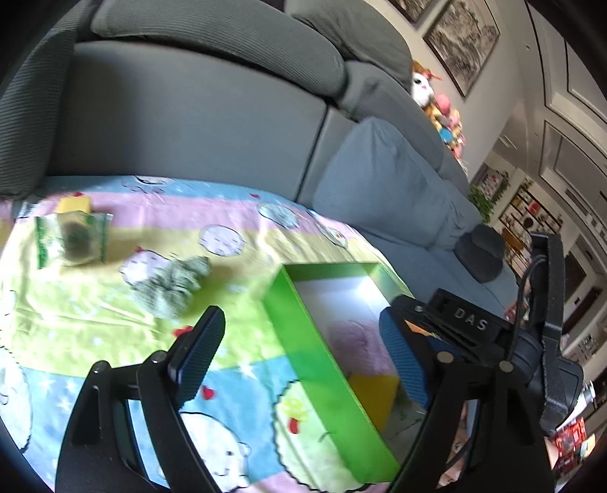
### Depth ordering question: point (x=248, y=123) in front of point (x=478, y=120) relative to the camera?
Yes.

### Estimate the distance from the camera to point (x=431, y=68). I need it in cm.
It's roughly 80.2 cm from the lens.

### I need to know if point (x=191, y=405) is closer than 10 cm to the camera.
No.

